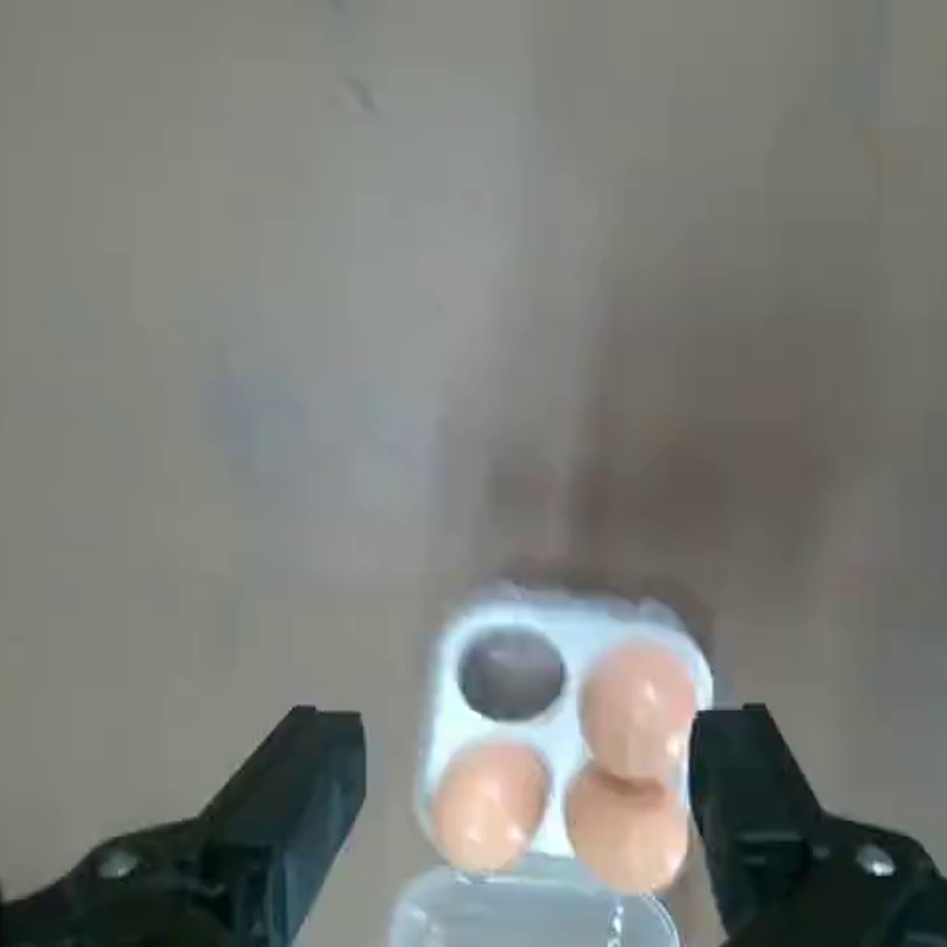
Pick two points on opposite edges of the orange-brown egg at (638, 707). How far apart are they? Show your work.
Physical size ~ 4.6 cm
Edges: (638, 644), (638, 780)
Size in pixels = 780 - 644 = 136 px
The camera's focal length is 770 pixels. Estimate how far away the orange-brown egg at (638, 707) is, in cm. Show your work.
Depth = focal length * physical size / size in pixels = 770 * 4.6 / 136 = 26.0 cm
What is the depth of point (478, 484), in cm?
29.0
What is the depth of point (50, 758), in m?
0.300
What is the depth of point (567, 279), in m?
0.279
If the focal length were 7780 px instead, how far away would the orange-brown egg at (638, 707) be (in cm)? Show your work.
Depth = focal length * physical size / size in pixels = 7780 * 4.6 / 136 = 263.1 cm
